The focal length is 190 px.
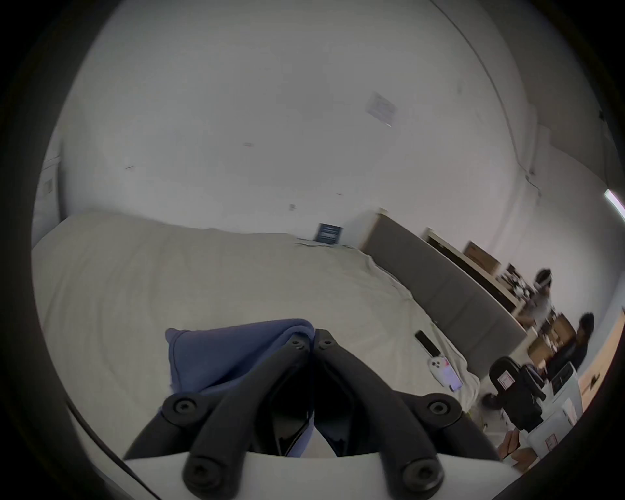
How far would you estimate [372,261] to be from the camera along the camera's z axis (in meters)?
1.10

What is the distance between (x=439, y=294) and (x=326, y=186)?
868mm

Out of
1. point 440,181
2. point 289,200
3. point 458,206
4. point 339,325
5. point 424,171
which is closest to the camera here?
point 339,325

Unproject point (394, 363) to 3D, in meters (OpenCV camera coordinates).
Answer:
(0.272, 0.381, 0.508)

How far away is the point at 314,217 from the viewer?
3.797 feet

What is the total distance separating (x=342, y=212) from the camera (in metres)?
1.21

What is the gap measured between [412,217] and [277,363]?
5.685 ft

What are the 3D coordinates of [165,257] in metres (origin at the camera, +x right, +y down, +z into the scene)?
(-0.566, 0.027, 0.562)

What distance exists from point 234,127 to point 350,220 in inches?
36.77

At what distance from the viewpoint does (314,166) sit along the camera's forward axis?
97.8cm

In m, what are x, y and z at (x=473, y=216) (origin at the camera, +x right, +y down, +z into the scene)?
(2.406, -0.510, 2.048)

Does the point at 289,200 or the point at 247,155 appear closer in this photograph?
the point at 247,155

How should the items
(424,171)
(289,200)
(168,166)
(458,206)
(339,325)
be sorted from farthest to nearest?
(458,206) → (424,171) → (289,200) → (168,166) → (339,325)

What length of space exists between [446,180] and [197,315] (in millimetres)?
2092

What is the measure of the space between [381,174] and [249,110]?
0.92 meters

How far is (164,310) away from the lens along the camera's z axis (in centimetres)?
39.3

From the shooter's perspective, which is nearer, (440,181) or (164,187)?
(164,187)

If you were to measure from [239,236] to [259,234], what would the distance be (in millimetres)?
129

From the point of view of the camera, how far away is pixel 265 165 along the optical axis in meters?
0.88

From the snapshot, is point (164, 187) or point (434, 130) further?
point (434, 130)

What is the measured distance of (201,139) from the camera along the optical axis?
686 mm

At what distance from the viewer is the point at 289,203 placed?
104.6 cm

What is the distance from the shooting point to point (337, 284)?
0.82 m
